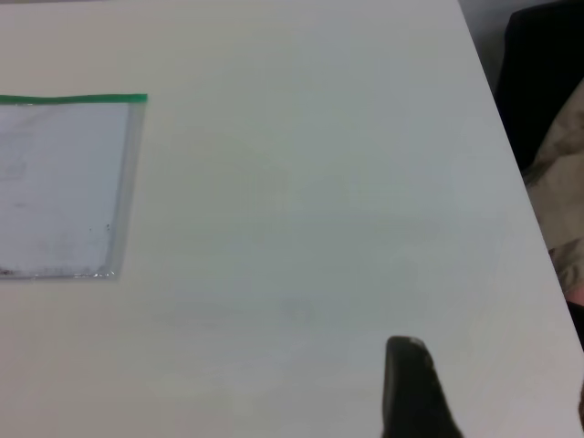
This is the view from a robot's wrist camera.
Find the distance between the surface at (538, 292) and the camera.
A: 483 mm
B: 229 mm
A
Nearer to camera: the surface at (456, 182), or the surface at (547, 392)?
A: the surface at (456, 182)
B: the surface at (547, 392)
B
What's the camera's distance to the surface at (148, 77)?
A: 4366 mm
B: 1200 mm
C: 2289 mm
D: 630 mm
D
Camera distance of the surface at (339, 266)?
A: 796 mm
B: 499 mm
B
